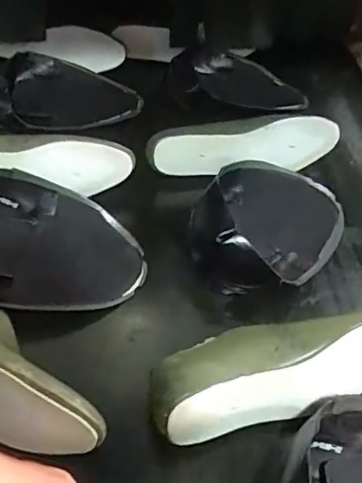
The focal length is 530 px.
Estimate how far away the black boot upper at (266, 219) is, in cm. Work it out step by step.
Endpoints: (187, 227), (344, 227)
Actual span ≈ 21.5 cm
Apparent span = 344 - 187 = 157 px
Distance = focal length * actual span / apparent span = 530 * 21.5 / 157 = 72.6 cm
